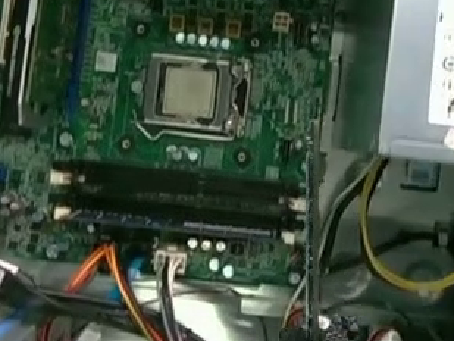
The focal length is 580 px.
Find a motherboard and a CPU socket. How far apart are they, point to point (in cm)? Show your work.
Motherboard: pixel (137, 85), depth ≈ 37.4 cm
CPU socket: pixel (196, 94), depth ≈ 37.4 cm
Gap across the image ≈ 3.8 cm
Depth gap = 37.4 - 37.4 = 0.0 cm
Distance = sqrt(gap across the image^2 + depth gap^2) = sqrt(3.8^2 + 0.0^2) = 3.8 cm
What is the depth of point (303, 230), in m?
0.365
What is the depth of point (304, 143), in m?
0.381
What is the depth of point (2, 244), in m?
0.370
